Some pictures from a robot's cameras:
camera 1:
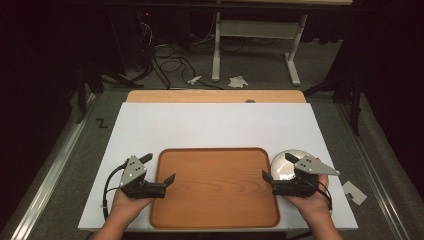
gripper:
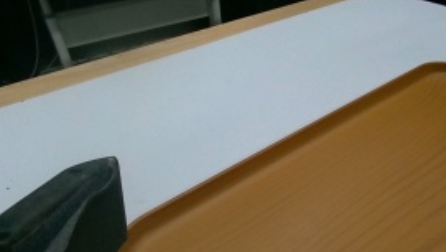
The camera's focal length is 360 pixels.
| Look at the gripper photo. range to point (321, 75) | 391 mm |
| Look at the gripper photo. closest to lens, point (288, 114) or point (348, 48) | point (288, 114) |
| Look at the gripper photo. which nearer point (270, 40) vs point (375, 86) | point (375, 86) |
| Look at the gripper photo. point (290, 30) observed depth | 509 mm |
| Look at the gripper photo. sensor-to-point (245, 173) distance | 262 mm |
